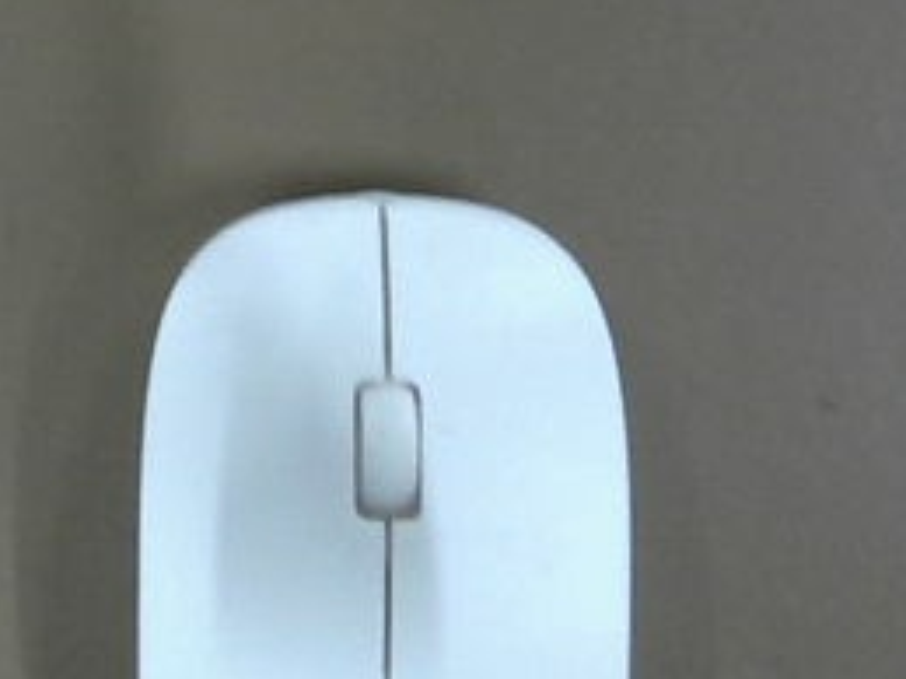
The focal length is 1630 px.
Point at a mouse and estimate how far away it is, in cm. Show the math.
Location: (383, 449)
Endpoints: (138, 619), (627, 619)
Span in pixels = 627 − 138 = 489 px
Real span ≈ 5.9 cm
Depth = focal length × real span / span in pixels = 1630 × 5.9 / 489 = 19.7 cm
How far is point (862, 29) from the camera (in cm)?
19.8
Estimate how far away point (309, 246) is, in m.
0.19
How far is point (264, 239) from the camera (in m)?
0.19
